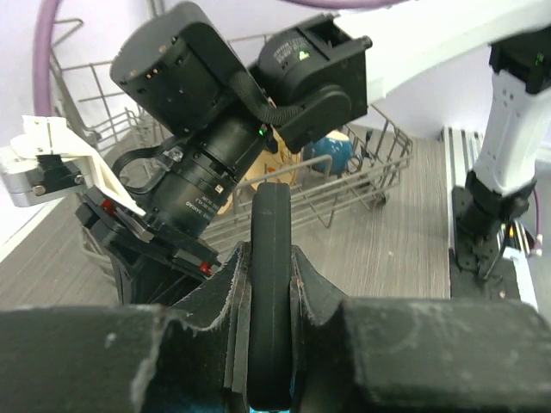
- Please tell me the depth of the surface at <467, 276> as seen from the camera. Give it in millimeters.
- 545 millimeters
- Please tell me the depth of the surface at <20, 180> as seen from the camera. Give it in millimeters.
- 167 millimeters
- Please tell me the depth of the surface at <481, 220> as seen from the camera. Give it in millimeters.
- 561 millimeters
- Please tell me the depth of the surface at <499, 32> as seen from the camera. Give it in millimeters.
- 265 millimeters
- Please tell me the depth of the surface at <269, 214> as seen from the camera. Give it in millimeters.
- 109 millimeters
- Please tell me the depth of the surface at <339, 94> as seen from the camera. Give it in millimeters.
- 222 millimeters
